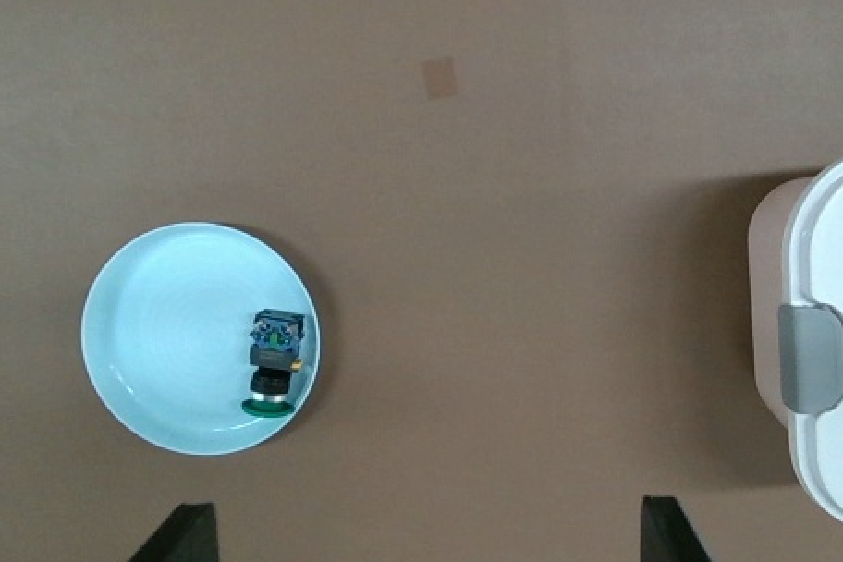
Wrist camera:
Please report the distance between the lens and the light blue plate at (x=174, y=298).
564 mm
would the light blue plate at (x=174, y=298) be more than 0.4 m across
no
